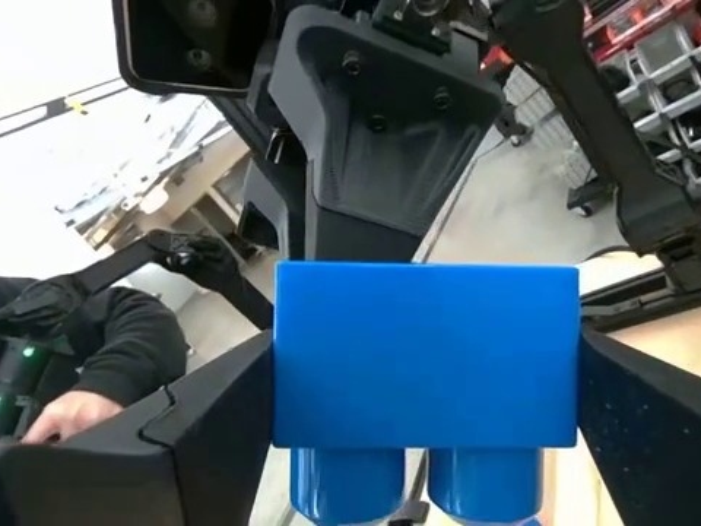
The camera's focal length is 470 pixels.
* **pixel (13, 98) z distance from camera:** 312.8 centimeters
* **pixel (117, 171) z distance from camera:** 483.9 centimeters
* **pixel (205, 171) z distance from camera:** 538.5 centimeters
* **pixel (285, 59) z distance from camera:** 12.5 centimeters
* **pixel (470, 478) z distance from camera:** 9.4 centimeters
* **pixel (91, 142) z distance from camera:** 431.5 centimeters
